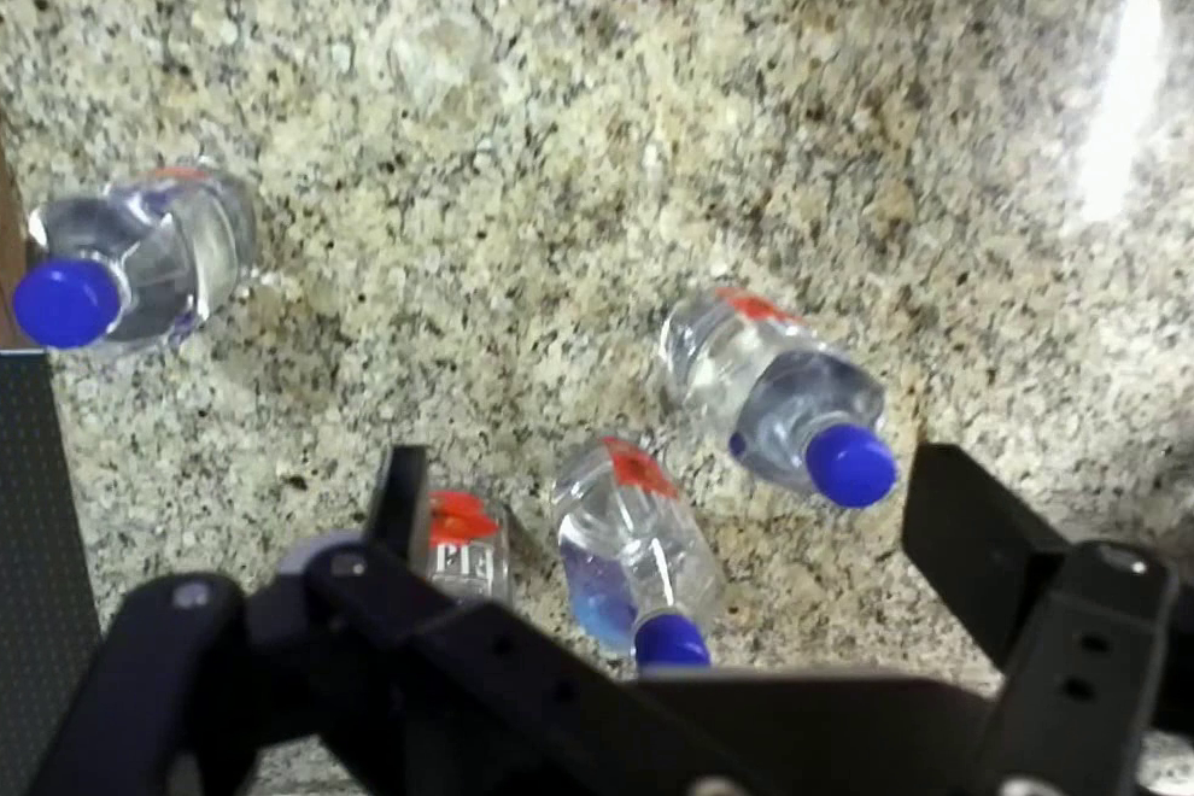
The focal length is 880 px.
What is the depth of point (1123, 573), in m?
0.114
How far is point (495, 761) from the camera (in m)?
0.086
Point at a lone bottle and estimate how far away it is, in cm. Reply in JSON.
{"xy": [148, 243], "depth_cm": 33.2}
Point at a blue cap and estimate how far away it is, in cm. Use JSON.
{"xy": [850, 467], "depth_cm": 33.7}
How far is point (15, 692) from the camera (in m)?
1.582
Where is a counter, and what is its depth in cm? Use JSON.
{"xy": [479, 140], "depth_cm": 46.3}
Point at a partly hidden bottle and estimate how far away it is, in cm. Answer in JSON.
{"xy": [469, 562], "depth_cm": 44.2}
